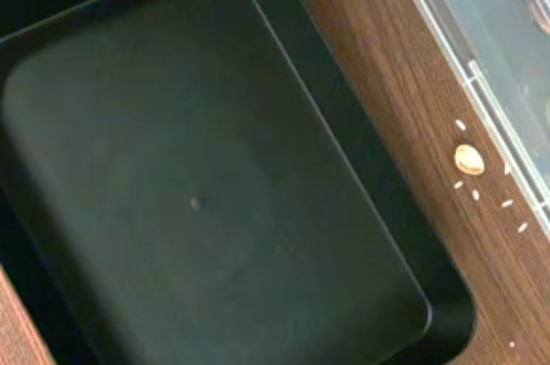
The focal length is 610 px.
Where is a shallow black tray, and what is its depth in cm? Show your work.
Position in the image: (238, 281)
Opposite edges: (15, 286), (352, 94)
Size in the image = √((352 - 15)² + (286 - 94)²) = 388 px
Real size ≈ 19.5 cm
Depth = focal length × real size / size in the image = 610 × 19.5 / 388 = 30.7 cm
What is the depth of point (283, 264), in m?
0.336
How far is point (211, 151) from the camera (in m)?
0.335
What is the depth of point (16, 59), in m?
0.321
